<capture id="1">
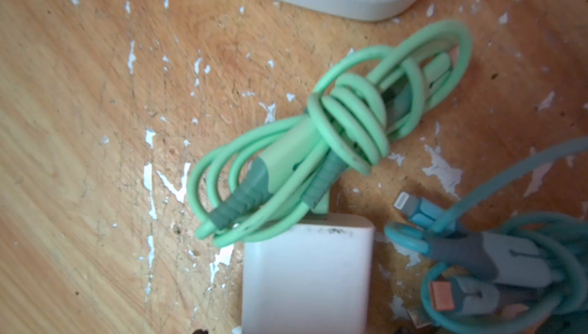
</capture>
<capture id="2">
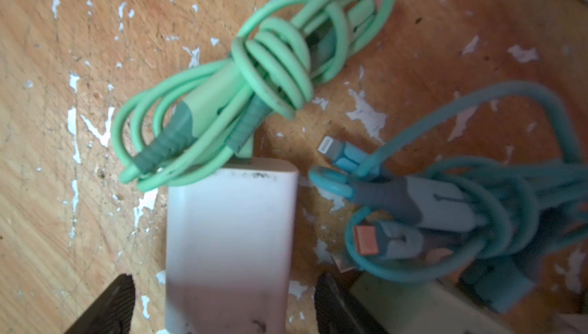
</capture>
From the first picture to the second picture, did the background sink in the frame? no
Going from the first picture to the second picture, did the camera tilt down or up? down
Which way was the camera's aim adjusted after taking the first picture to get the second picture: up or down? down
